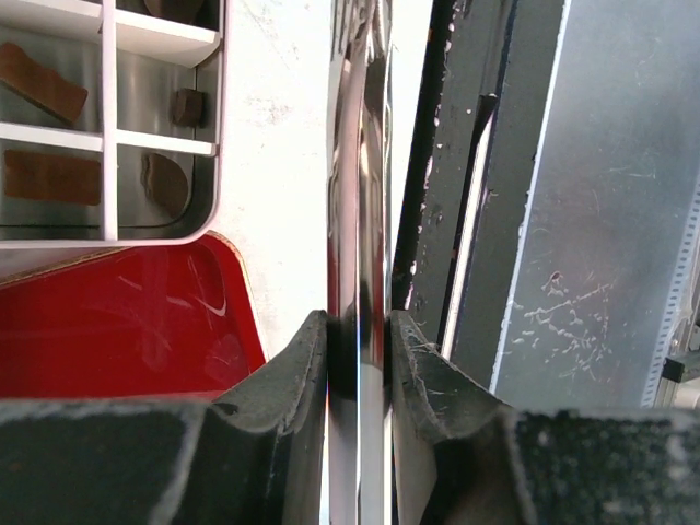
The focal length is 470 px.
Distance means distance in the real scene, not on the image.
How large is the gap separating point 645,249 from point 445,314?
0.33 m

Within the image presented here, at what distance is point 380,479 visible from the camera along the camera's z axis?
0.12 meters

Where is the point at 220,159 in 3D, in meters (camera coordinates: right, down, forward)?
(-0.059, -0.048, 0.219)

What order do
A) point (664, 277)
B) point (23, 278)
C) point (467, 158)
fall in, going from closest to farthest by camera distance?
point (23, 278)
point (467, 158)
point (664, 277)

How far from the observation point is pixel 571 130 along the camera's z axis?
1.411 feet

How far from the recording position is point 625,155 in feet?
1.60

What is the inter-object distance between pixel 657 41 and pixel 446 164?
1.027 ft

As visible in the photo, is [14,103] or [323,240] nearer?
[14,103]

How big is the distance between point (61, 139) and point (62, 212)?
0.06m

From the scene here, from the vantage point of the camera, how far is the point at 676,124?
0.53 m

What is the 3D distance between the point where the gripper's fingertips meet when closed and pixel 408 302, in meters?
0.23

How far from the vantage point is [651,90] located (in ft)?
1.60

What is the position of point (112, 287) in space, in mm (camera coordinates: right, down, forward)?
(-126, 13, 253)

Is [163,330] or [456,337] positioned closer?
[163,330]

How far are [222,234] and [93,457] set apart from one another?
0.26m

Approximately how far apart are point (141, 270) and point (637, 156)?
0.51 meters

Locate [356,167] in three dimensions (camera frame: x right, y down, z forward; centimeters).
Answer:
(0.2, -2.4, 11.8)

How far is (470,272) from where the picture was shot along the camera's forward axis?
39.8 cm

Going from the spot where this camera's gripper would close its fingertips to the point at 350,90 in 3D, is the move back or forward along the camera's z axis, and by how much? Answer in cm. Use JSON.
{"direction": "back", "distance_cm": 3.2}

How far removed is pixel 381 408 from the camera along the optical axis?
4.61 inches

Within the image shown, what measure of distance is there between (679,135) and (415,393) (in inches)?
24.37

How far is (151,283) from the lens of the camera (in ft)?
0.87

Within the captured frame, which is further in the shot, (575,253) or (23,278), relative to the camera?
(575,253)

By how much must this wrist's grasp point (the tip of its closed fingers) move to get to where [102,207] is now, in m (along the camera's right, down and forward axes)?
(-0.108, -0.041, 0.053)

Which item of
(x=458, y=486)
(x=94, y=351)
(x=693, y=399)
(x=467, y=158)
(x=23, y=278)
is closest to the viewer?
(x=458, y=486)

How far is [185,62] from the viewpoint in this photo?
23.8cm

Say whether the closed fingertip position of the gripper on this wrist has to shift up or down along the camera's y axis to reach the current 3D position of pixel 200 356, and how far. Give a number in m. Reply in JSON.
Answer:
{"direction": "down", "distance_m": 0.039}
